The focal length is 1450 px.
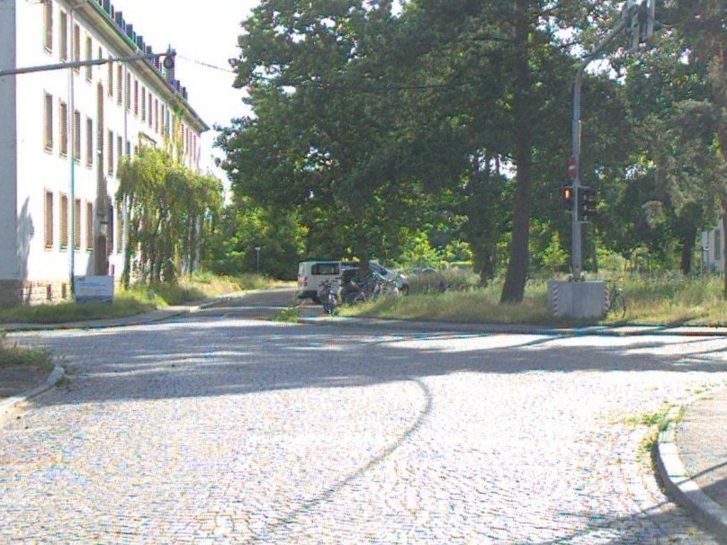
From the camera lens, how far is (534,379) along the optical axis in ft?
65.1

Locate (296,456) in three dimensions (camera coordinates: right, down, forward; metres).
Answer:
(-0.54, 1.42, 11.82)

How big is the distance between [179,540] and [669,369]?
15.2 m

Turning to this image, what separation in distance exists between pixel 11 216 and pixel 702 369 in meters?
31.9

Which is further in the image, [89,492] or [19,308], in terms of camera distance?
[19,308]

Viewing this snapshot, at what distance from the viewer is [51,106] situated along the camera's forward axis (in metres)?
55.1

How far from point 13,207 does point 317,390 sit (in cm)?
3339

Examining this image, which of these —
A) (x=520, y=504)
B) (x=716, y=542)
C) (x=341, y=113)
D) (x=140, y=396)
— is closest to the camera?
(x=716, y=542)

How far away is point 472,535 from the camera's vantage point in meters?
8.58

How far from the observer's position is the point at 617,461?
12.2 m

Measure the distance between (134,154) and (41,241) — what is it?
24771 millimetres

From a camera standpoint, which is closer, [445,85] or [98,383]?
[98,383]

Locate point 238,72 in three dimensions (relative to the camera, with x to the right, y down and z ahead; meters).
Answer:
(-4.98, -7.64, 58.13)

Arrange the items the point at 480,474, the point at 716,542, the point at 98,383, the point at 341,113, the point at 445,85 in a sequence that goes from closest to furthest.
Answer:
the point at 716,542 → the point at 480,474 → the point at 98,383 → the point at 445,85 → the point at 341,113

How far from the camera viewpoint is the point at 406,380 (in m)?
19.7

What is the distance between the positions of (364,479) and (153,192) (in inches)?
2307

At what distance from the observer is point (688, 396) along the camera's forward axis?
55.9ft

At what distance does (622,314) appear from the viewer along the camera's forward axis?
38.1 metres

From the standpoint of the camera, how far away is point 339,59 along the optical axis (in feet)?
189

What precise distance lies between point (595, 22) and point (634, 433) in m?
28.7

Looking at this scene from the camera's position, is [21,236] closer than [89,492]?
No

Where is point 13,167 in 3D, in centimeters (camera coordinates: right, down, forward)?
(-1177, -337, 4922)

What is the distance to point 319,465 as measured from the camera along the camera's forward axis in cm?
1134
